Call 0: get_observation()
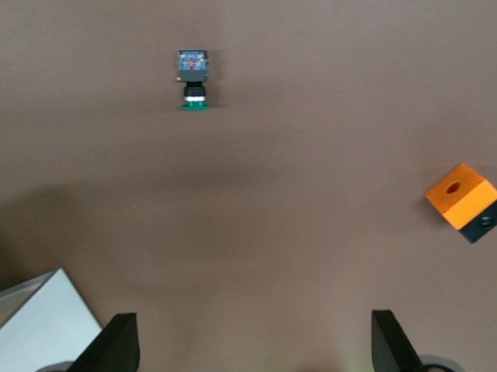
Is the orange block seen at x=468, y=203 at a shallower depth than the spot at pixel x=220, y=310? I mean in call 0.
yes

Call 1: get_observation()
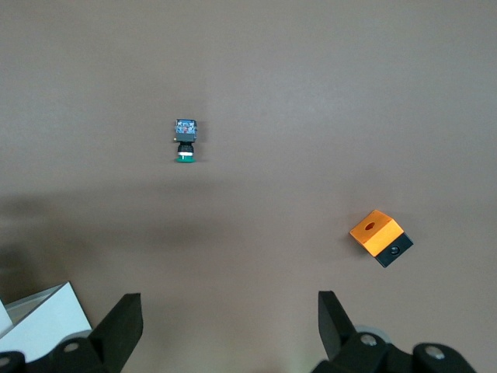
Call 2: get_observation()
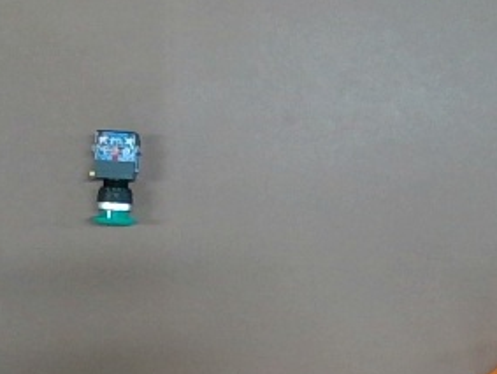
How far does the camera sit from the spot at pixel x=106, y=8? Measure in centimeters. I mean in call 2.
Somewhere near 59.4 cm.

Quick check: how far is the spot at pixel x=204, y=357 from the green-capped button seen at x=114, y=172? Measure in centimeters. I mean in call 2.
Roughly 18.3 cm.

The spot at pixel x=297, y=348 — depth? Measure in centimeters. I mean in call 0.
Approximately 69.9 cm.

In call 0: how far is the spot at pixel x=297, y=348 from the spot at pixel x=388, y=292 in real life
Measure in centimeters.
roughly 19.0 cm

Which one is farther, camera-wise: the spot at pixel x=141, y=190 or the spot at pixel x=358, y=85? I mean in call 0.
That's the spot at pixel x=141, y=190.

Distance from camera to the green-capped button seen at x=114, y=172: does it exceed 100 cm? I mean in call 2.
no

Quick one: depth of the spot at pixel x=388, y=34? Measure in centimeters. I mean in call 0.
Looks like 50.8 cm.

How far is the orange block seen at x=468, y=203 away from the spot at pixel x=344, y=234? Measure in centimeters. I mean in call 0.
Close to 18.7 cm.

